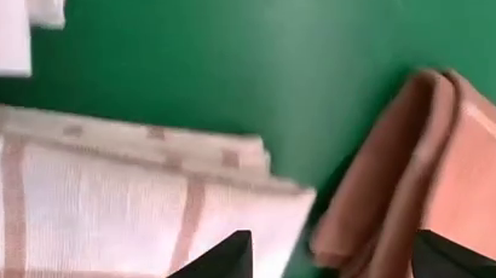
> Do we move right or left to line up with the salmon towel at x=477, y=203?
right
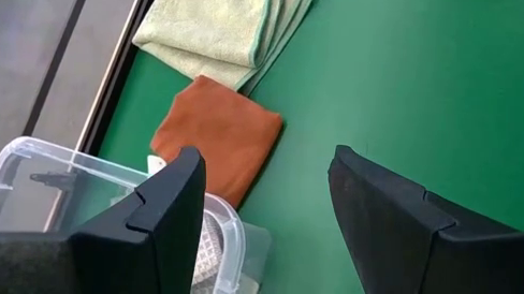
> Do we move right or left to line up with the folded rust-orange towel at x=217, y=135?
left
